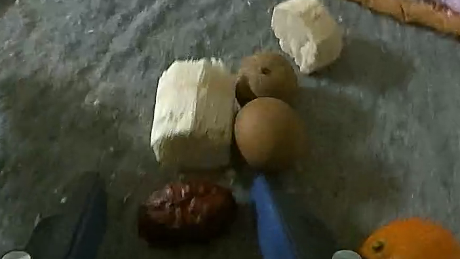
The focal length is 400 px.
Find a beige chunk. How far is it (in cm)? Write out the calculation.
Position in the image: (305, 31)
Opposite edges: (283, 1), (329, 63)
Size in pixels = √((329 - 283)² + (63 - 1)²) = 77 px
True size ≈ 2.8 cm
Depth = focal length · true size / size in pixels = 400 · 2.8 / 77 = 14.5 cm
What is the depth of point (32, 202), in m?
0.130
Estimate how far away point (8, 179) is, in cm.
13.6
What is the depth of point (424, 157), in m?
0.122
